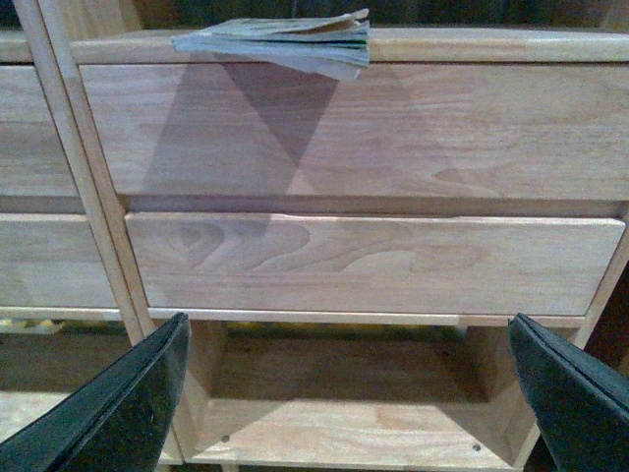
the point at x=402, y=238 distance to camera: 43.5 cm
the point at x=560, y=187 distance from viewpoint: 39.3 cm
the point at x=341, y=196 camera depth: 40.8 cm
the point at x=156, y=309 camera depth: 51.8 cm
